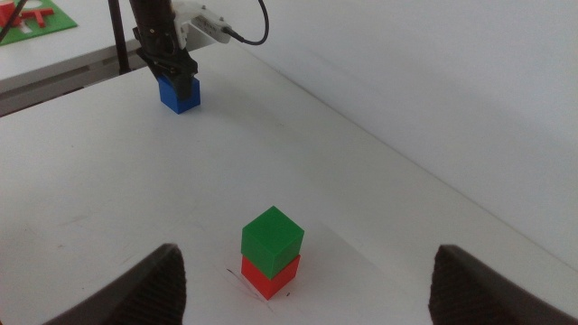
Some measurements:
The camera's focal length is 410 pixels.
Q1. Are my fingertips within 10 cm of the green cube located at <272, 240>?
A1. No

